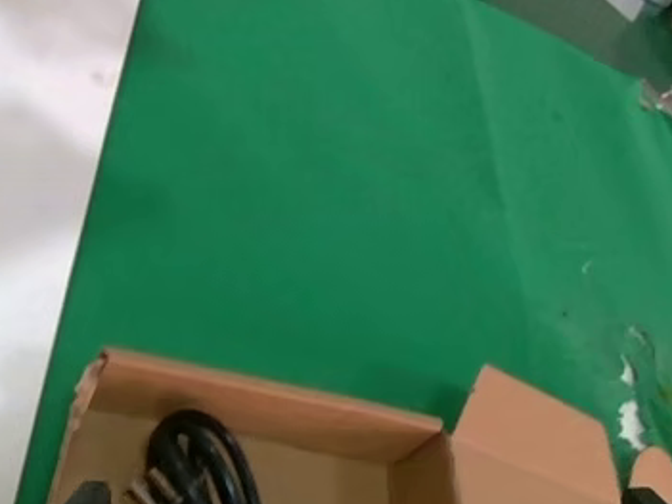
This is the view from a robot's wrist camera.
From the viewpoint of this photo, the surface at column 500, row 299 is 54 centimeters away.
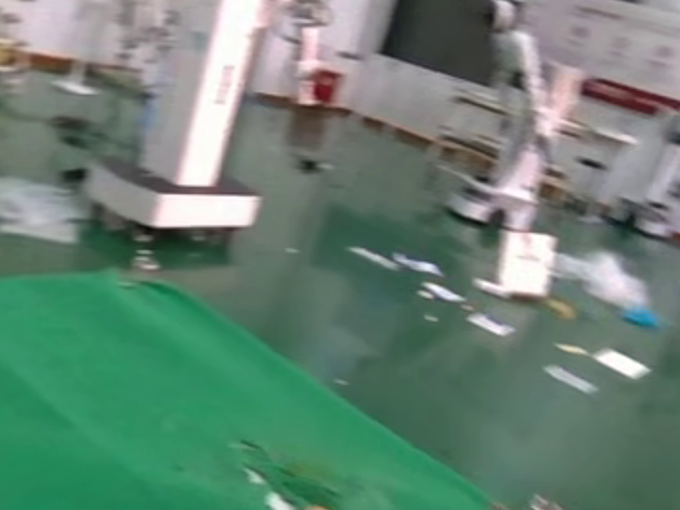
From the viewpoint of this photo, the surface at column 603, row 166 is 628 centimeters away.
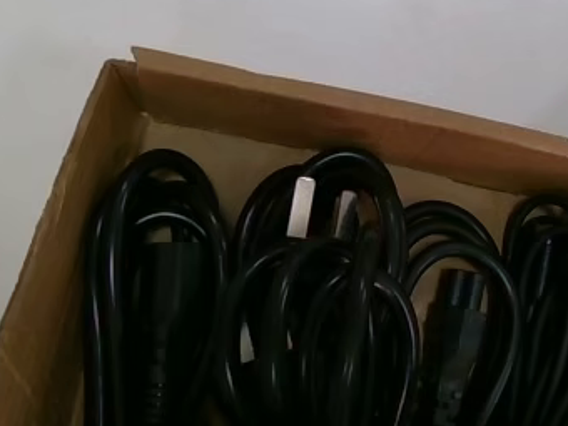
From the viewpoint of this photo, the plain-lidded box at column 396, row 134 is 22 centimeters away.
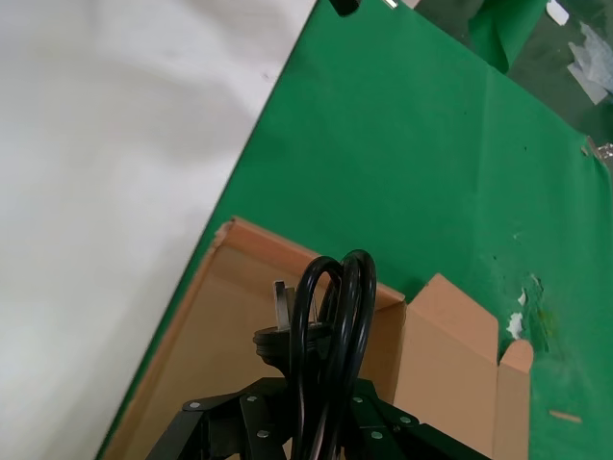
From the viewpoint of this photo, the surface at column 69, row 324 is 27 centimeters away.
